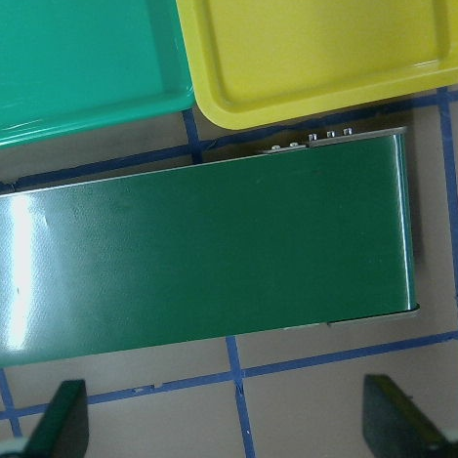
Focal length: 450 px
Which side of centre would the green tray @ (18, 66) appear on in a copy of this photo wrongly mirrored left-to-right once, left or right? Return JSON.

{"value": "right"}

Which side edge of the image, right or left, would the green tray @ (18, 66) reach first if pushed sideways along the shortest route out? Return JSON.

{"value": "left"}

